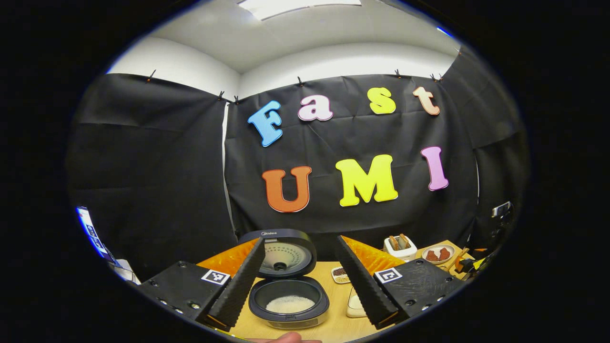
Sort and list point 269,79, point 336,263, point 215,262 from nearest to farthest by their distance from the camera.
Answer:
point 215,262 < point 336,263 < point 269,79

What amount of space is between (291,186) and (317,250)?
454mm

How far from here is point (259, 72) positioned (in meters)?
1.48

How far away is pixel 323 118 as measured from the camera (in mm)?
912

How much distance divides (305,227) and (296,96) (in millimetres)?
994

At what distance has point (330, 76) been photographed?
1.00 metres

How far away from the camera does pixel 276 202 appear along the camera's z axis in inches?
35.50

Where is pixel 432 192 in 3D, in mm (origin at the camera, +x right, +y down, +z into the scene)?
(748, 133, 645)

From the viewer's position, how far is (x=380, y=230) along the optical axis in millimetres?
705

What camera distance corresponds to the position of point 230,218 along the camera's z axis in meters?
0.96

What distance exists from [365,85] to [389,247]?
1.13 m

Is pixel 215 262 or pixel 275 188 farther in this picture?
pixel 275 188

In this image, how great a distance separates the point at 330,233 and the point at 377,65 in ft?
5.07

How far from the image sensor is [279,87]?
1039 mm

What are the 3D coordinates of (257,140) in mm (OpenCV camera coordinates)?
(-324, -246, 1002)

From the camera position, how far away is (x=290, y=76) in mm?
1253

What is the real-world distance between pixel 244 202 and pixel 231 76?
1.82 meters

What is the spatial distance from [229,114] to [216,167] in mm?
527

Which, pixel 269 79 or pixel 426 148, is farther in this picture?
pixel 269 79

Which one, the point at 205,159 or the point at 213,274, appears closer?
the point at 213,274

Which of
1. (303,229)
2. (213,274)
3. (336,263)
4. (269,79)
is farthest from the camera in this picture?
(269,79)

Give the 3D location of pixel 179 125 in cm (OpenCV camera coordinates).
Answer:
(-77.5, -33.2, 66.9)

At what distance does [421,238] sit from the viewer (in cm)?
63.3
